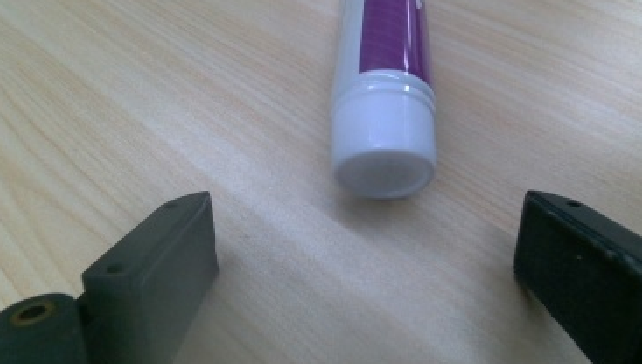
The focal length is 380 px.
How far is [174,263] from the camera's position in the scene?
71 millimetres

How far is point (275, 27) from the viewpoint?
0.151 m

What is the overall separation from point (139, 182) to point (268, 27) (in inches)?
3.04

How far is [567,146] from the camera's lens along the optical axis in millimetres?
122

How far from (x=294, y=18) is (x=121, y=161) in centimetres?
8.5

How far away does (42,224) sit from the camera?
0.115 m

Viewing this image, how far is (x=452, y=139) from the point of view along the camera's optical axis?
0.124 m

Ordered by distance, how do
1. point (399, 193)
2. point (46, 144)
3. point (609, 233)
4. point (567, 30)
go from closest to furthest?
point (609, 233)
point (399, 193)
point (46, 144)
point (567, 30)

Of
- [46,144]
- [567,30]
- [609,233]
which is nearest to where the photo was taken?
[609,233]

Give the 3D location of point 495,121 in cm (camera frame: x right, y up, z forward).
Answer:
(5.9, 2.0, 12.7)

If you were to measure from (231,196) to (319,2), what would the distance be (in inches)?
3.63

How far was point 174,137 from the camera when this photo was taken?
0.128 metres

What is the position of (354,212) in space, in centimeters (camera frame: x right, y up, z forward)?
(1.0, -0.9, 11.4)

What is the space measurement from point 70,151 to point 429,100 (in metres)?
0.114

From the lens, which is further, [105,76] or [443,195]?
[105,76]

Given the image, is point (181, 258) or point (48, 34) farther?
point (48, 34)

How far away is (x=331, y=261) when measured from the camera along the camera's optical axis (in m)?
0.108

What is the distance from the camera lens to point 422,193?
11.6 cm

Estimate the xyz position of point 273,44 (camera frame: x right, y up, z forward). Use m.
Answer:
(-0.018, 0.052, 0.146)

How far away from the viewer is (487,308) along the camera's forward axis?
0.100m

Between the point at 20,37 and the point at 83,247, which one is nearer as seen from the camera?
the point at 83,247

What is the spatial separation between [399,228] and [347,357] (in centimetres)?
3.9

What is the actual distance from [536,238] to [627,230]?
17 mm
